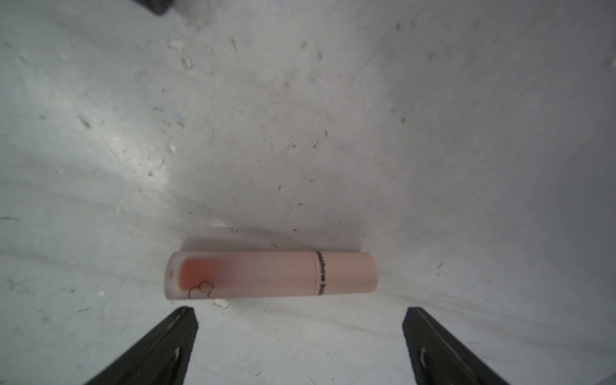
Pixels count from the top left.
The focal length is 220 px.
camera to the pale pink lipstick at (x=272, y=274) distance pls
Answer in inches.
Roughly 4 inches from the viewpoint.
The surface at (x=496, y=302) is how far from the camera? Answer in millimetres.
It's about 166 millimetres away.
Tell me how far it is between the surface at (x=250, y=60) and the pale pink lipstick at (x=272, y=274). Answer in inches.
Somewhere around 3 inches.
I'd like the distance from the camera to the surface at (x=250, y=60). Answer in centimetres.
Looks like 7 centimetres.
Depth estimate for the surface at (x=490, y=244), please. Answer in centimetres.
The depth is 14 centimetres.
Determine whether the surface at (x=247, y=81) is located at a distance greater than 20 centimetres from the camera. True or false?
False.
